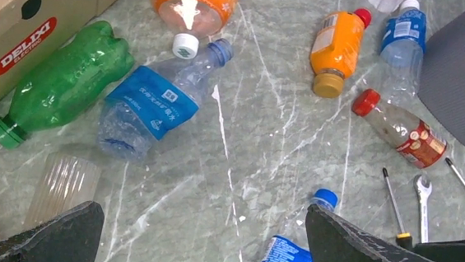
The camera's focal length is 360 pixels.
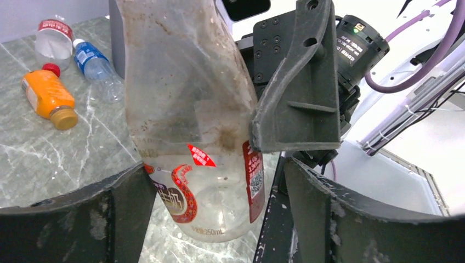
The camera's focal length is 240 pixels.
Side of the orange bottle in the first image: right.
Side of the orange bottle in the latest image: left.
